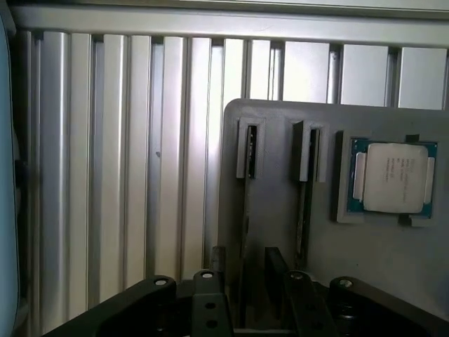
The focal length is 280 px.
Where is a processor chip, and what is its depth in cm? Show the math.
Location: (395, 166)
Edge pixels: (392, 212), (398, 144)
Apparent size = sqrt((398 - 392)^2 + (212 - 144)^2) = 68 px
True size ≈ 4.2 cm
Distance = focal length * true size / apparent size = 280 * 4.2 / 68 = 17.3 cm
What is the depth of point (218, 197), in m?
0.190
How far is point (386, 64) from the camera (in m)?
0.185
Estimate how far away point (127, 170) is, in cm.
19.0
